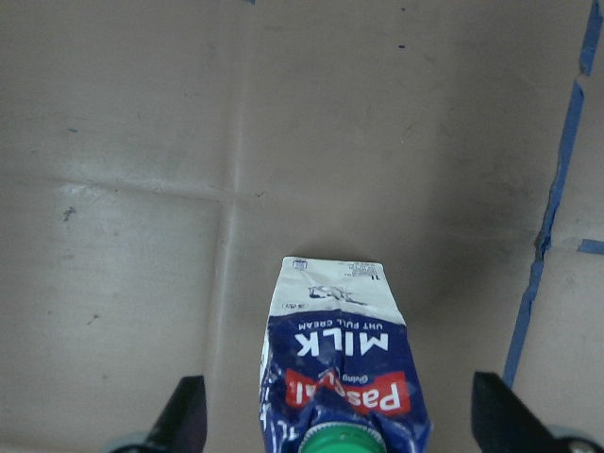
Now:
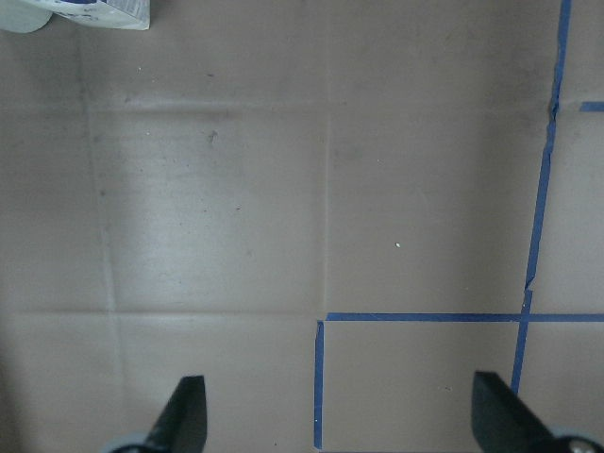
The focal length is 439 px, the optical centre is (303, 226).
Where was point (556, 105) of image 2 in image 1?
[547, 238]
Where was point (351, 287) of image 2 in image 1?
[242, 440]
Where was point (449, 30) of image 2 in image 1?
[412, 118]
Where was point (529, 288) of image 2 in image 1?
out of view
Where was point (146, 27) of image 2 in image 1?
out of view
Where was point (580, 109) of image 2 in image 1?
[579, 249]
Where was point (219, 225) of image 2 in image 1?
[66, 333]
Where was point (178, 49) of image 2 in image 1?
[31, 89]
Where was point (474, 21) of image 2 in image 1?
[447, 111]
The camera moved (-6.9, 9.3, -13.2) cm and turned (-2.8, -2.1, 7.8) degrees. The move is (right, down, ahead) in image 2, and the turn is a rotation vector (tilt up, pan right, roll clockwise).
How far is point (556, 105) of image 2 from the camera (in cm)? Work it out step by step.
Same point in image 1: (547, 238)
Lens distortion: small
Corrected for the turn = (547, 238) rotated by (2.8, 2.1, -7.8) degrees = (567, 182)
Shift in y = 182 − 105 = 77 px
Pixels from centre = 182 − 226 = -44 px
Depth = (focal length × move down − pixels from centre × move ahead) / shift = (439 × 9.3 − (-44) × (-13.2)) / 77 = (4082.7 − 580.8) / 77 = 3501.9 / 77 = 45.5 cm
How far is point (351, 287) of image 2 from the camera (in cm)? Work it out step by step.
Same point in image 1: (242, 440)
Lens distortion: small
Corrected for the turn = (242, 440) rotated by (2.8, 2.1, -7.8) degrees = (287, 418)
Shift in y = 418 − 287 = 131 px
Pixels from centre = 418 − 226 = 192 px
Depth = (focal length × move down − pixels from centre × move ahead) / shift = (439 × 9.3 − 192 × (-13.2)) / 131 = (4082.7 − (-2534.4)) / 131 = 6617.1 / 131 = 50.5 cm
